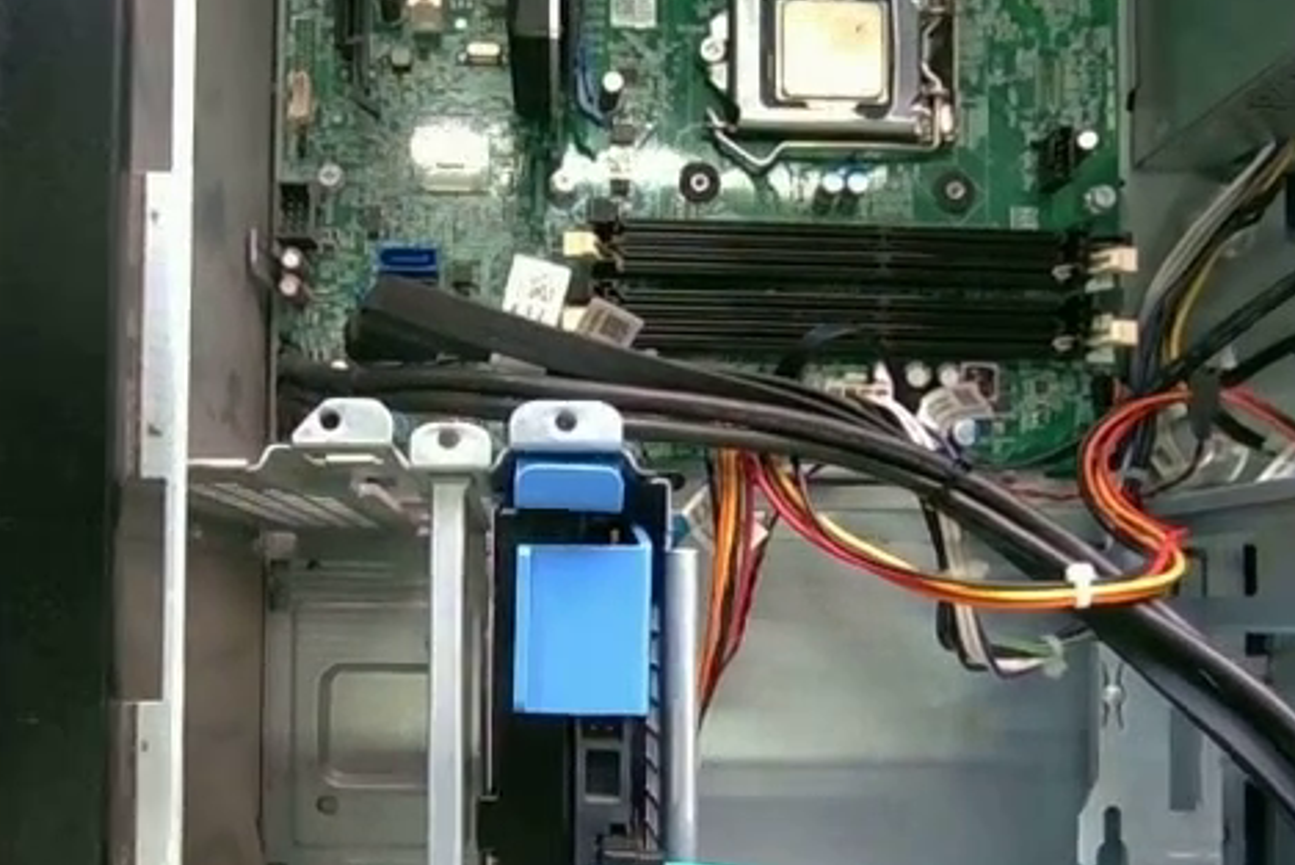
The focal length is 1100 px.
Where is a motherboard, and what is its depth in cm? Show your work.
Location: (755, 139)
Endpoints: (280, 187), (1119, 187)
Size in the image = 1119 - 280 = 839 px
True size ≈ 24.3 cm
Distance = focal length × true size / size in the image = 1100 × 24.3 / 839 = 31.9 cm
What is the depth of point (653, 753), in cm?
17.8
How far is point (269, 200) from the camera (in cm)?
30.6
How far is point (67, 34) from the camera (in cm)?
15.1
